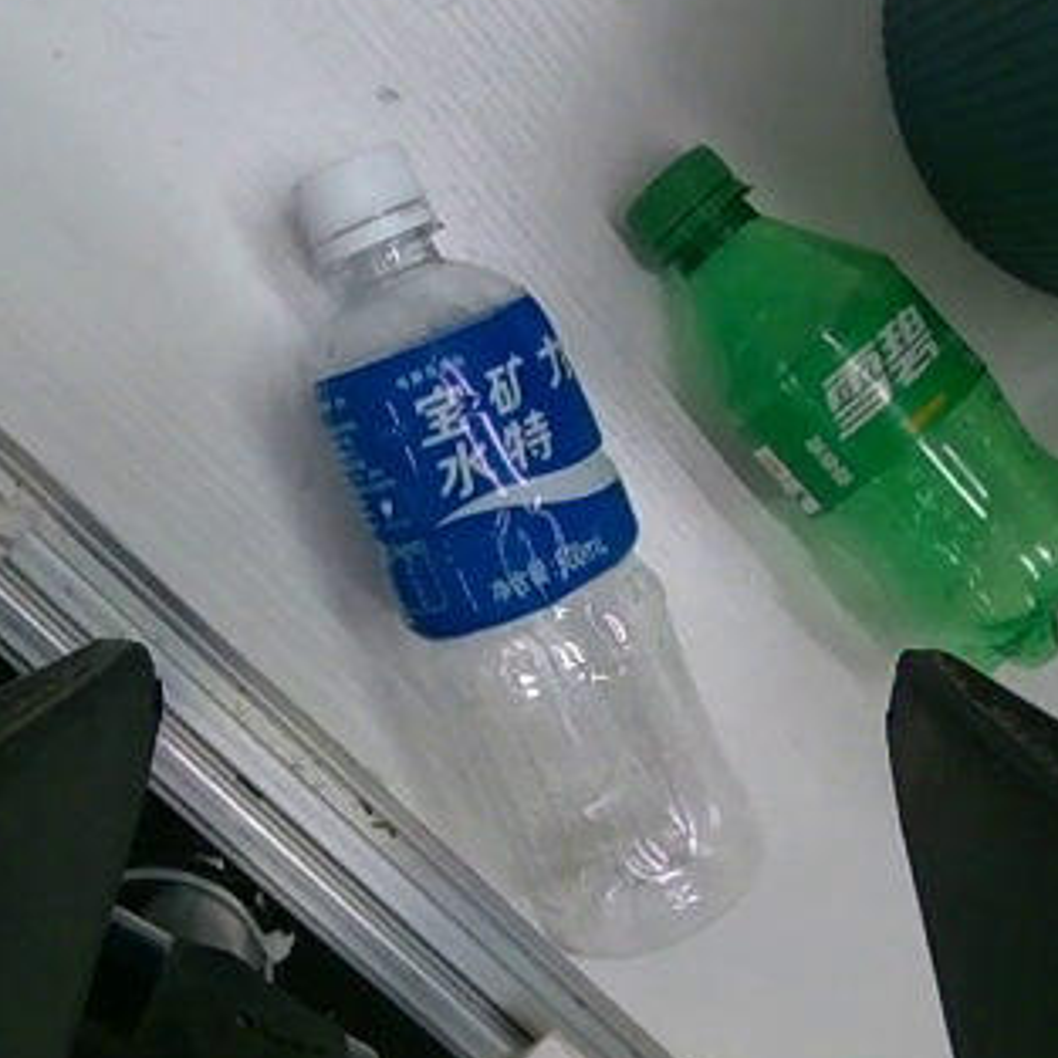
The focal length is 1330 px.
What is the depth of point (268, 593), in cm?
36.1
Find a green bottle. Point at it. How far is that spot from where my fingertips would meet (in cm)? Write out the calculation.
Where the fingertips would meet: pixel (514, 676), depth ≈ 14.9 cm
Green bottle: pixel (944, 522), depth ≈ 33.5 cm
Ahead = object depth - fingertip depth = 33.5 - 14.9 = 18.6 cm
Right of the fingertips ≈ 10.2 cm
Down from the fingertips ≈ -1.8 cm
Total distance = sqrt(ahead^2 + right^2 + down^2) = sqrt(18.6^2 + 10.2^2 + (-1.8)^2) = 21.3 cm
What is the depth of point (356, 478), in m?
0.32
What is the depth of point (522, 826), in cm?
34.4
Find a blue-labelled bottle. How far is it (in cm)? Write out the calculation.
Position in the image: (488, 481)
Edge pixels: (359, 160), (666, 943)
Size in the image = sqrt((666 - 359)^2 + (943 - 160)^2) = 841 px
Real size ≈ 20.8 cm
Depth = focal length * real size / size in the image = 1330 * 20.8 / 841 = 32.9 cm
